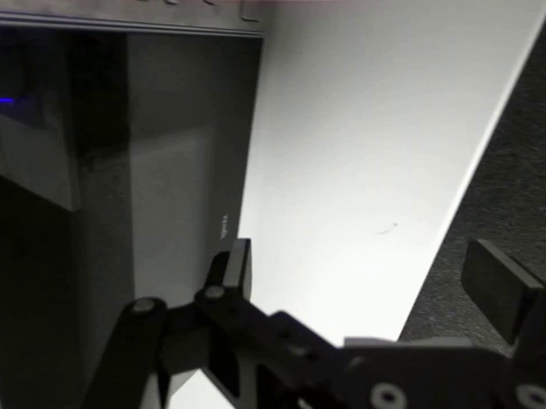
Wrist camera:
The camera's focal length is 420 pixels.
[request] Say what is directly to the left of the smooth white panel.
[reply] A dark, glossy surface is directly to the left of the white panel.
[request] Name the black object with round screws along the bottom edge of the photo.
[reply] a robot gripper
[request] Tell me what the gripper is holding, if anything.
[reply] The gripper doesn't appear to be holding anything.
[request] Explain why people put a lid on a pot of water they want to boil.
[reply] A lid traps heat and steam, so the water boils faster.
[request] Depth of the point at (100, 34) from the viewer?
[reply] The camera sees the point at (100, 34) at a depth of 8.6 inches.
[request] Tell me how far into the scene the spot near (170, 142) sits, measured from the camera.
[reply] The scene depth at the spot near (170, 142) is 12.0 inches.
